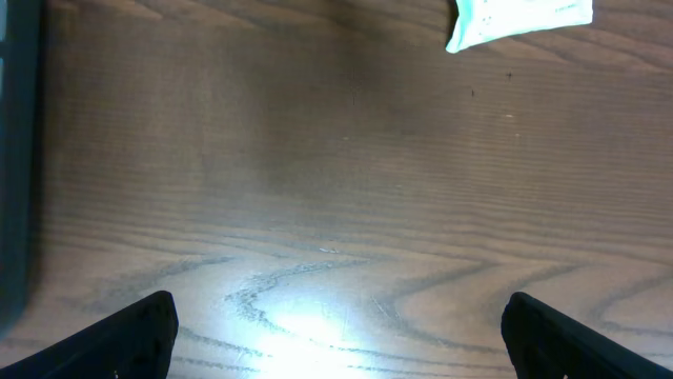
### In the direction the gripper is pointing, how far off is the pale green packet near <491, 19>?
25.4 cm

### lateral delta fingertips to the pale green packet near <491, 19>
13.1 cm right

